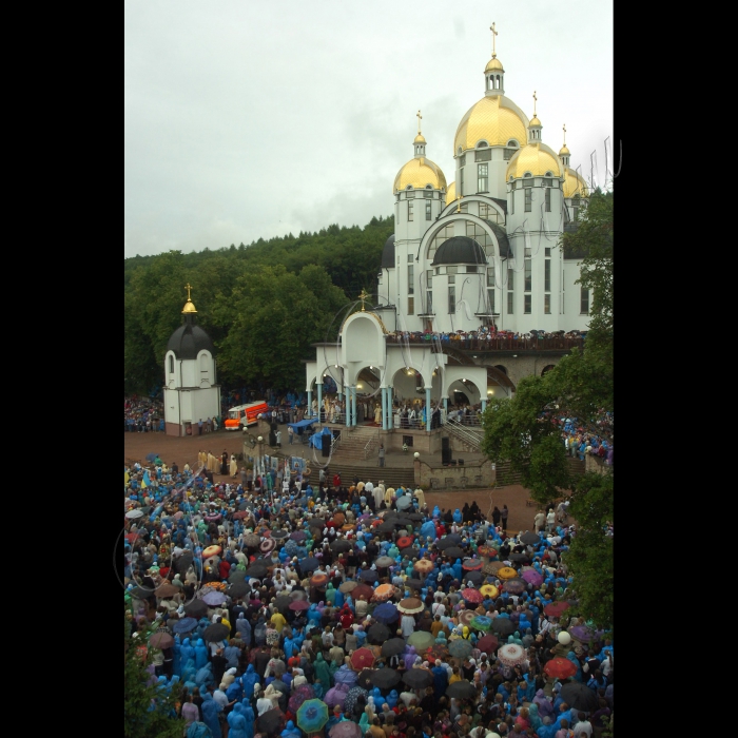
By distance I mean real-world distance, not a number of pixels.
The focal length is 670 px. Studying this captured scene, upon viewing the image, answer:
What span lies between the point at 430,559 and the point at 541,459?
208 inches

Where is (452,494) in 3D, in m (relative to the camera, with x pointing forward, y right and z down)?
(24.03, 3.02, 4.54)

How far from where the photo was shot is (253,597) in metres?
12.8

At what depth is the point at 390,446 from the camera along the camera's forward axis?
2948 cm

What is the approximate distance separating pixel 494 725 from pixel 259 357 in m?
32.1

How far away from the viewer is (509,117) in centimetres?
4328

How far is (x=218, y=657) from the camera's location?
10656mm

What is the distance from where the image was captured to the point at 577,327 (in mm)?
40094

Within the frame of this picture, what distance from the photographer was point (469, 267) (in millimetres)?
38625

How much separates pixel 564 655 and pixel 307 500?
10.9m

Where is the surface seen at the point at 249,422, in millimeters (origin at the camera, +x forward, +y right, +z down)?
(37938, -6812, 3031)

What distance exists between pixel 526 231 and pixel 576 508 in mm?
32358

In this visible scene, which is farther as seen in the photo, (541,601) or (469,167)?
(469,167)

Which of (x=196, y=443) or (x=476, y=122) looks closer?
(x=196, y=443)

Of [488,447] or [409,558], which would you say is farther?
[409,558]

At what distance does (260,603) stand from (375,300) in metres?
52.0

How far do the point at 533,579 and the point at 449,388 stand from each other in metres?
20.7

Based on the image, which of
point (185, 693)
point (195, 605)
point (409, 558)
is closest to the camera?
point (185, 693)

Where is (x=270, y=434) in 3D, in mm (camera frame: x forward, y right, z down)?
(31344, -4636, 3099)

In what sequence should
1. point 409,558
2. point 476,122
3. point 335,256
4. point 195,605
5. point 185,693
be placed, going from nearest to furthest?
point 185,693, point 195,605, point 409,558, point 476,122, point 335,256

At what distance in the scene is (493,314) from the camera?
39375 mm

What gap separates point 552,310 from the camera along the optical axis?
3912cm

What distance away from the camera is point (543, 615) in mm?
11906
